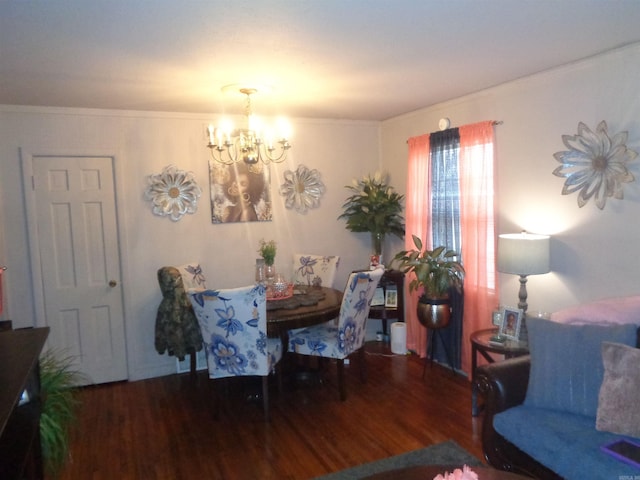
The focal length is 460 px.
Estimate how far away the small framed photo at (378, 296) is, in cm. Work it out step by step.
Edges: (377, 287), (377, 306)
True size ≈ 19.0 cm
Apparent size = 306 − 287 = 19 px
Depth = focal length × true size ÷ apparent size = 460 × 19.0 ÷ 19 = 460.0 cm
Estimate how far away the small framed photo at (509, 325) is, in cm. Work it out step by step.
Edges: (513, 308), (508, 338)
True size ≈ 21.7 cm
Apparent size = √((513 − 508)² + (338 − 308)²) = 30 px
Depth = focal length × true size ÷ apparent size = 460 × 21.7 ÷ 30 = 332.7 cm
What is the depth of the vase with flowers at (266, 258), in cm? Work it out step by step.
Edges: (268, 240), (268, 283)
True size ≈ 36.5 cm
Apparent size = 283 − 240 = 43 px
Depth = focal length × true size ÷ apparent size = 460 × 36.5 ÷ 43 = 390.5 cm
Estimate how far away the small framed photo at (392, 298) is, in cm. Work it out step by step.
Edges: (391, 286), (391, 308)
True size ≈ 21.5 cm
Apparent size = 308 − 286 = 22 px
Depth = focal length × true size ÷ apparent size = 460 × 21.5 ÷ 22 = 449.5 cm
